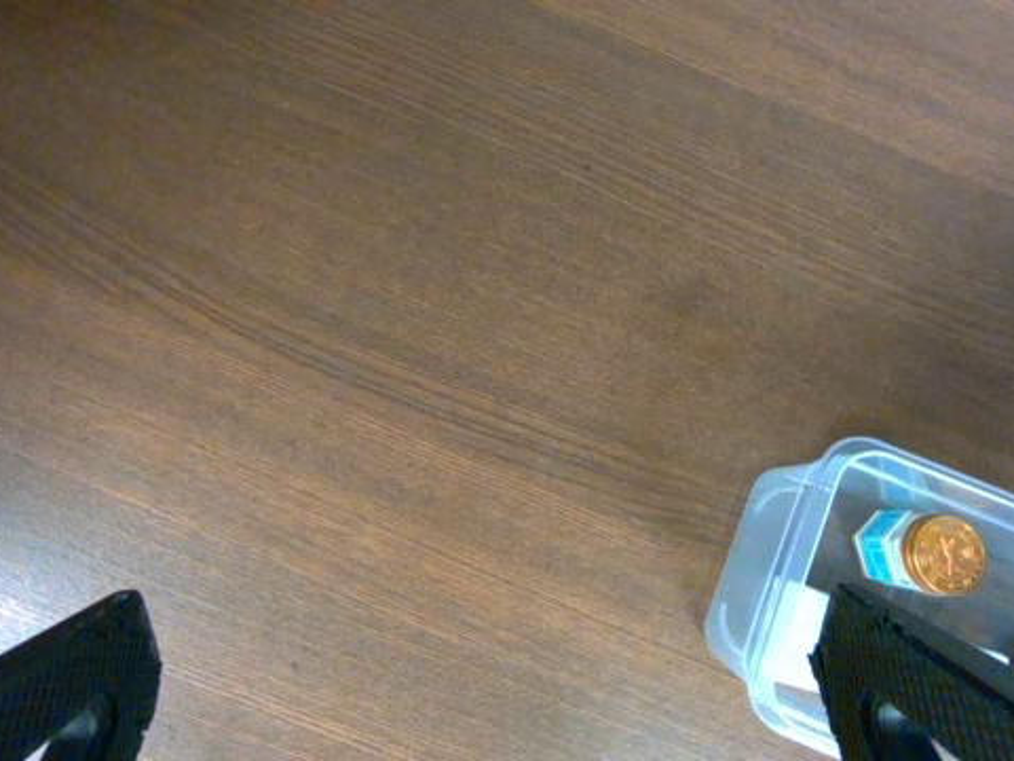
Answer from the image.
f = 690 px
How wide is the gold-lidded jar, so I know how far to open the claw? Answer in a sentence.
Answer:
From the image, the width of the gold-lidded jar is estimated at 4.2 centimeters.
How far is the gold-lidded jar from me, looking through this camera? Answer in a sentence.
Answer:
The photo places the gold-lidded jar at a depth of 33.9 centimeters.
